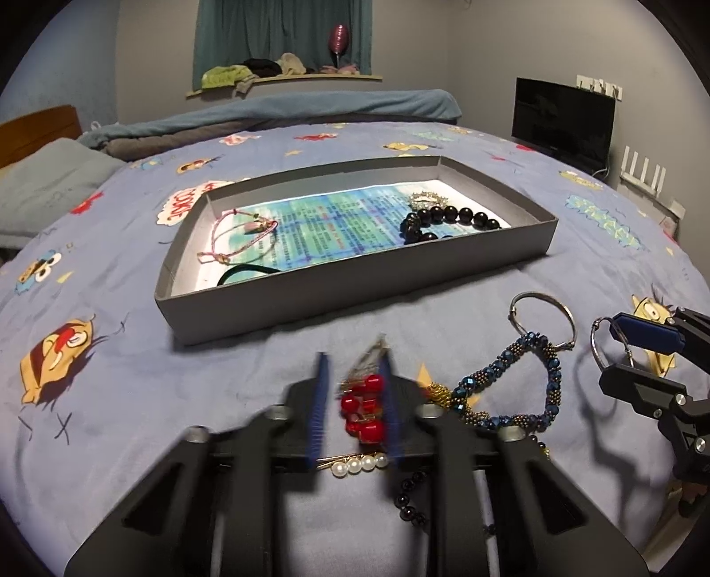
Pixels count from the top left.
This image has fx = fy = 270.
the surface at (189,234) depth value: 19.5 centimeters
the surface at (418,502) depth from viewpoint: 8.0 centimeters
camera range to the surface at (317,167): 27.6 centimeters
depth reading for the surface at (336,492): 8.1 centimeters
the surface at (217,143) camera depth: 68.8 centimeters
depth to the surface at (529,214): 20.8 centimeters
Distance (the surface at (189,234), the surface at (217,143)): 71.0 centimeters
